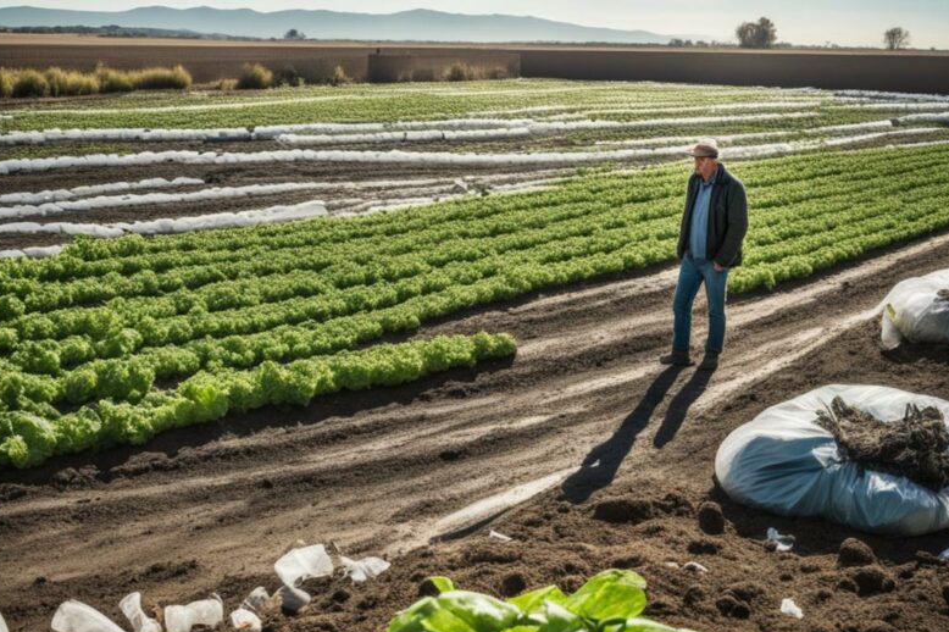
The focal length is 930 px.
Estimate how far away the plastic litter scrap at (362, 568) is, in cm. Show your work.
Opposite edges: (339, 565), (390, 564)
True size ≈ 36.5 cm
Apparent size = √((390 - 339)² + (565 - 564)²) = 51 px
Depth = focal length × true size / apparent size = 930 × 36.5 / 51 = 665.6 cm
